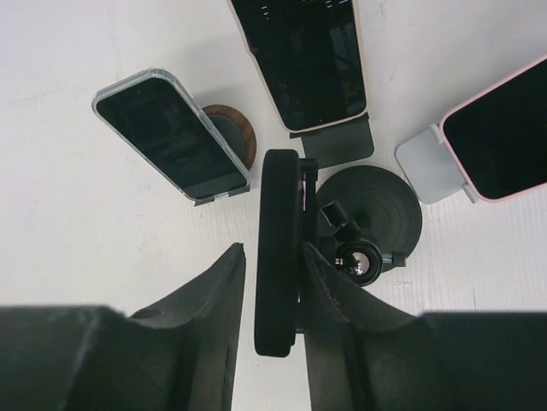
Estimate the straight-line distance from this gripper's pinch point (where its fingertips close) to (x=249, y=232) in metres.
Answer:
0.238

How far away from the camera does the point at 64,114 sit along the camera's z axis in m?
0.438

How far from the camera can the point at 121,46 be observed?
1.332 feet

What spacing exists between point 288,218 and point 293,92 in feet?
0.549

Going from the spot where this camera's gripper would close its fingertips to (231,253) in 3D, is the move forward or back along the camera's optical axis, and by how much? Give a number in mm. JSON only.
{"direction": "back", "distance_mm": 23}

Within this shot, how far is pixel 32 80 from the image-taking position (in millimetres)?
446

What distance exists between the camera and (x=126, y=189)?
1.390 feet

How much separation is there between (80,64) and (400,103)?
394 mm

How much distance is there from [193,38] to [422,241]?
13.25 inches

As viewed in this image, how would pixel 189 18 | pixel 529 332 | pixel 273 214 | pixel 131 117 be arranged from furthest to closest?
1. pixel 189 18
2. pixel 131 117
3. pixel 273 214
4. pixel 529 332

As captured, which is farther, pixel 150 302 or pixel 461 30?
pixel 150 302

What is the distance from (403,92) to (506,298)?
0.737 feet

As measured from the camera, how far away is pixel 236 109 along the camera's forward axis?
375mm

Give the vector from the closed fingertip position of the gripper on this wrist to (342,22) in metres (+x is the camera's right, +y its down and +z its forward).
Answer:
(0.045, -0.139, 0.065)

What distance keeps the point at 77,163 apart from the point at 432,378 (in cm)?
50.0

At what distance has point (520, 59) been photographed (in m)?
0.300

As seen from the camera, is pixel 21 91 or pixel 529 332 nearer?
pixel 529 332

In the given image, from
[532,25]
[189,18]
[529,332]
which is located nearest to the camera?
[529,332]

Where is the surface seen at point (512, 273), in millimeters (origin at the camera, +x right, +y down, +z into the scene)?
(230, 61, 318)

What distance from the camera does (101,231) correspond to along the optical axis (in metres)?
0.440

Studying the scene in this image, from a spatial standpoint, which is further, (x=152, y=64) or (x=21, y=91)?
(x=21, y=91)

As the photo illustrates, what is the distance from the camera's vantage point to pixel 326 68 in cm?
24.2

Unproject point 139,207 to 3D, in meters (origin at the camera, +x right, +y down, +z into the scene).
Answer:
(-0.171, -0.003, 0.421)

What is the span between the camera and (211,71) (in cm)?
37.9

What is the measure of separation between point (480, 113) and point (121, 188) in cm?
39.3

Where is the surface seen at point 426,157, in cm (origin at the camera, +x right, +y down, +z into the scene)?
(14.8, -5.2, 32.4)

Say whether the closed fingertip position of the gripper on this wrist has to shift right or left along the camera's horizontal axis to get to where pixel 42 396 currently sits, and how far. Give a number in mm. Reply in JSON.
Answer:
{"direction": "left", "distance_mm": 19}
